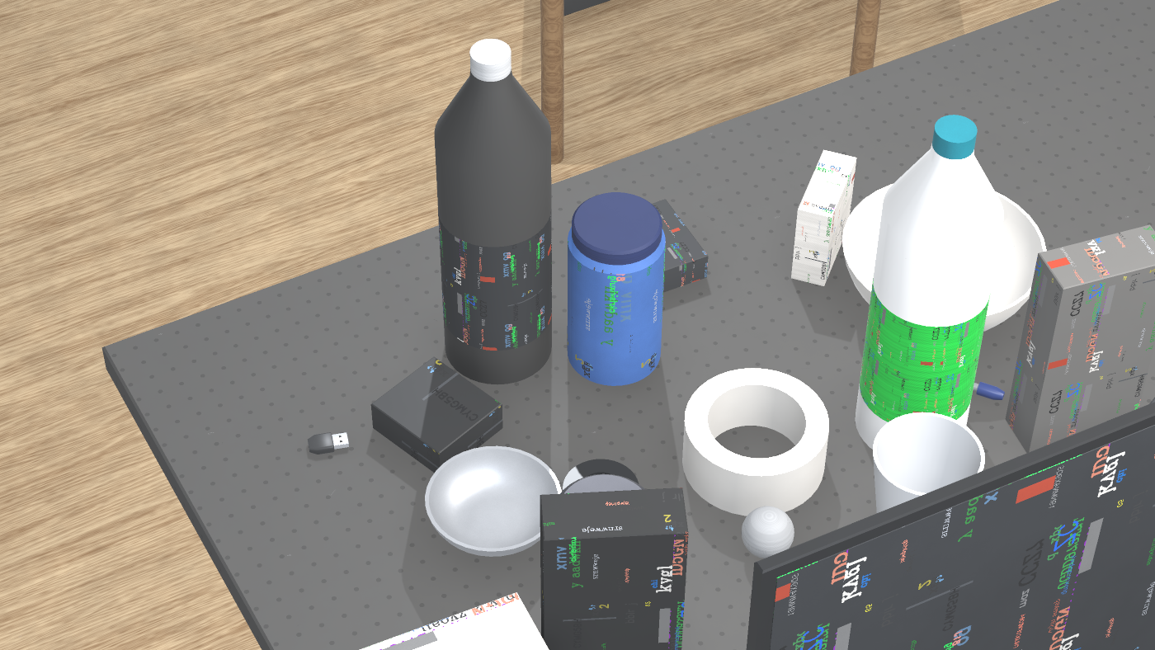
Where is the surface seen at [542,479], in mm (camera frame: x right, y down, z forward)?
(-27, 119, 1867)

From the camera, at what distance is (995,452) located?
1.914 metres

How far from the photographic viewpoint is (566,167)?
10.096 ft

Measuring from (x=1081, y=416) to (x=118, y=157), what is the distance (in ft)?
5.134

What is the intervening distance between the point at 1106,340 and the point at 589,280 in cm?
39.7

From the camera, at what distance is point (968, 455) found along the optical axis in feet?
5.952

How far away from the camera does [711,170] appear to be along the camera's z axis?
214.2 cm

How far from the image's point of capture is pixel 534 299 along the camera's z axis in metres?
1.909

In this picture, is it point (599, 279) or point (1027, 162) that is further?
point (1027, 162)

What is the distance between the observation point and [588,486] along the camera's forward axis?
1745 millimetres

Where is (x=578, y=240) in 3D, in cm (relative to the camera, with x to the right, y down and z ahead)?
(0.1, -6.5, 186.3)

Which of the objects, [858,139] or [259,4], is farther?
[259,4]

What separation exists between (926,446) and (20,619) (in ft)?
3.791

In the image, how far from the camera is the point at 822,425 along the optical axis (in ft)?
6.133

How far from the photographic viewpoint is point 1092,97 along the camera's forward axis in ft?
7.258

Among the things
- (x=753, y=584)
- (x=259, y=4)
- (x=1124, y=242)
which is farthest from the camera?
(x=259, y=4)

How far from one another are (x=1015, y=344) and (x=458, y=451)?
47.2 centimetres
